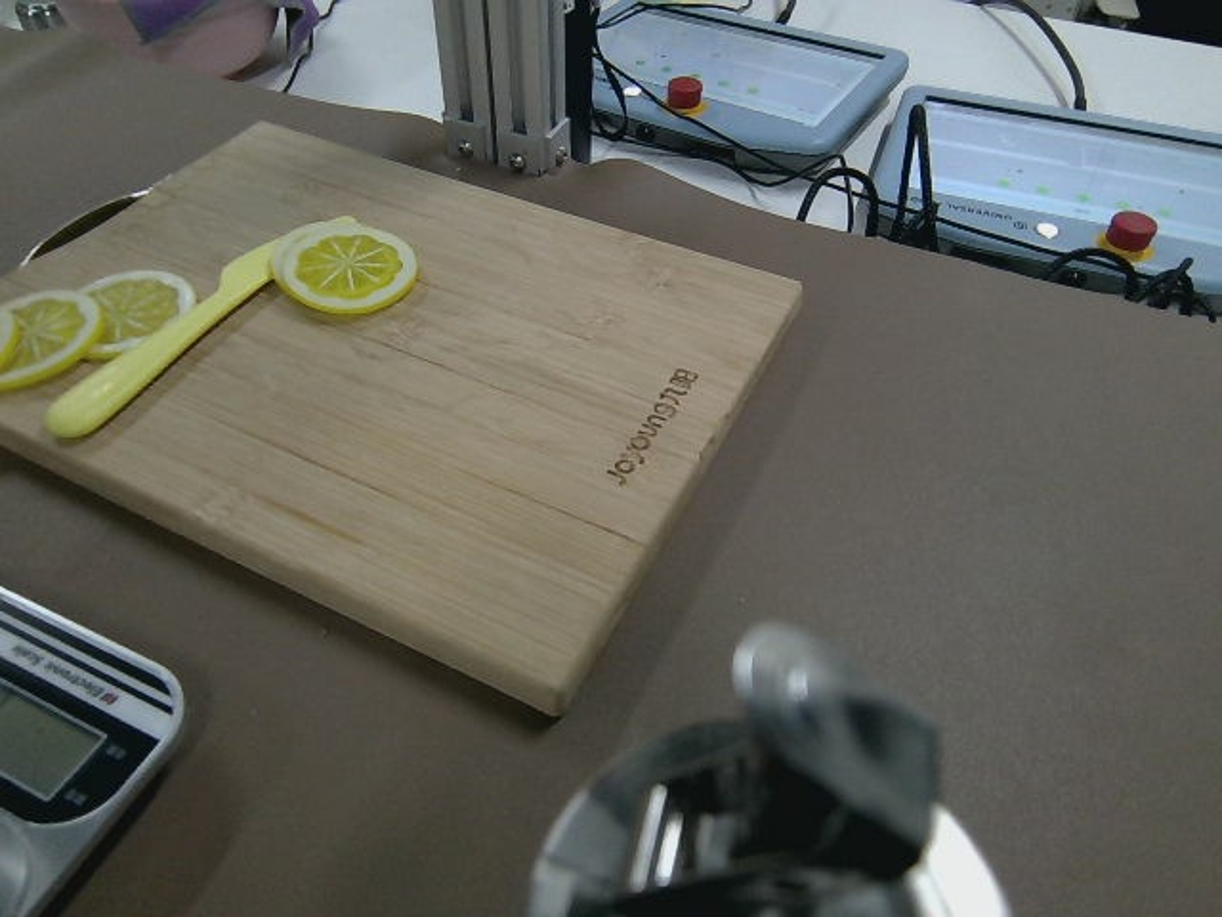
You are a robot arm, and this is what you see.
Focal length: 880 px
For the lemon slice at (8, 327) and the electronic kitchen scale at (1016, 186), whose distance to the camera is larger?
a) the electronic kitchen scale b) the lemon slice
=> a
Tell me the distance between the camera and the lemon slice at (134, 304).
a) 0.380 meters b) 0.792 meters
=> a
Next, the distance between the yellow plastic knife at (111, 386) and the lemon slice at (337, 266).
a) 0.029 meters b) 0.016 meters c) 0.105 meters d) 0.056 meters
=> c
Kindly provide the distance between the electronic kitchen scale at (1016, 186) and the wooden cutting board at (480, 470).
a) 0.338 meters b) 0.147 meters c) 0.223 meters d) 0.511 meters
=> d
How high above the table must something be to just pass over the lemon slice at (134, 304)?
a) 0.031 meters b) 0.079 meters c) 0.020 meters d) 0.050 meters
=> c
